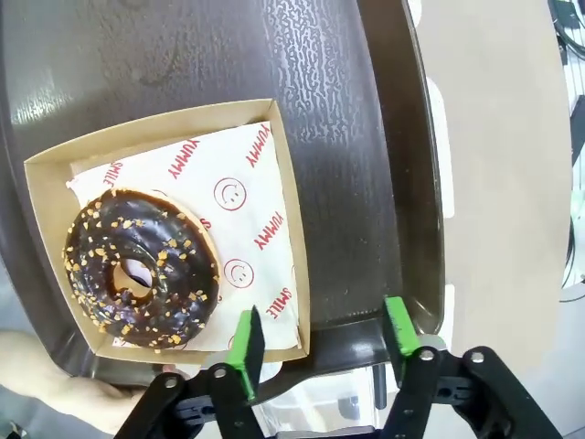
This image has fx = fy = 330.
Estimate the distance from the camera to the spot at pixel x=542, y=329. Roughly is fine. 472 mm.
dist the spot at pixel x=491, y=42 to the spot at pixel x=549, y=38? Roughly is fine. 121 mm.
Is the spot at pixel x=308, y=386 more distant from the camera than 1000 mm? No.
What's the z-distance of the spot at pixel x=549, y=38 from the camera? Roughly is fine. 318 mm.
What's the depth to the spot at pixel x=491, y=42? Roughly is fine. 329 mm.
The spot at pixel x=507, y=24 is less than 750 mm from camera, true? Yes.
Which is nearest the camera out of the spot at pixel x=579, y=208 and the spot at pixel x=509, y=28? The spot at pixel x=509, y=28.
Between the spot at pixel x=542, y=329 and the spot at pixel x=507, y=24, how far is it? Roughly is fine. 522 mm.
